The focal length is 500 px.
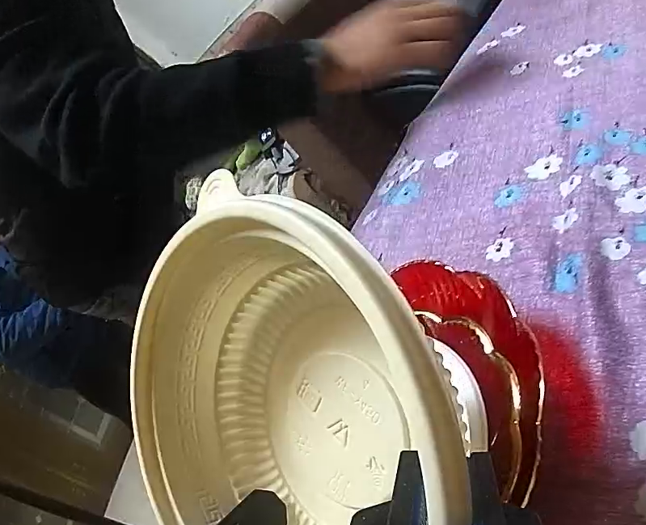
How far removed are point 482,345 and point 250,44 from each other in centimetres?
122.3

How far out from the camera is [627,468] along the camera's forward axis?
0.502 feet

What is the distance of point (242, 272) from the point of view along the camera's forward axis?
168mm

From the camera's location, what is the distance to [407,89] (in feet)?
4.290

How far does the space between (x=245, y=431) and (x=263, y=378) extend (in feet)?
0.079

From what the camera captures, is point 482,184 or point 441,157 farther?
point 441,157

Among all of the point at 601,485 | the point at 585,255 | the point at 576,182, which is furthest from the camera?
the point at 576,182

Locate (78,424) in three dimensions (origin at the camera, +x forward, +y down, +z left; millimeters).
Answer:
(2623, 876, 1516)

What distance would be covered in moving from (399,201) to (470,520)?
0.320 metres

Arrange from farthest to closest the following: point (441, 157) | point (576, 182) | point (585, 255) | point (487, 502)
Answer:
1. point (441, 157)
2. point (576, 182)
3. point (585, 255)
4. point (487, 502)

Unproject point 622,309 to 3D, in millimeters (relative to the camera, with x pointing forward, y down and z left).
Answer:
(202, 19, -139)

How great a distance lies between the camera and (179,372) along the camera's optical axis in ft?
0.611

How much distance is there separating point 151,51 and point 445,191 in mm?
3425

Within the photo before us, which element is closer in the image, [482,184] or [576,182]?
[576,182]

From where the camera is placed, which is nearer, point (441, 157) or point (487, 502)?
point (487, 502)

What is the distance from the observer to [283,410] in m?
0.184

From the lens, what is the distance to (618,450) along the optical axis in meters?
0.160

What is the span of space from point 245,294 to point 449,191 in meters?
0.233

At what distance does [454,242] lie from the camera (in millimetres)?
327

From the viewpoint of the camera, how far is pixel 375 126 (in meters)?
1.474

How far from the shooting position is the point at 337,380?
0.164 metres

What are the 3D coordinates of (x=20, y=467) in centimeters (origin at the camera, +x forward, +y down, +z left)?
(235.7, 106.2, 185.2)

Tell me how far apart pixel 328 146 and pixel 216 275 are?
1.292 m
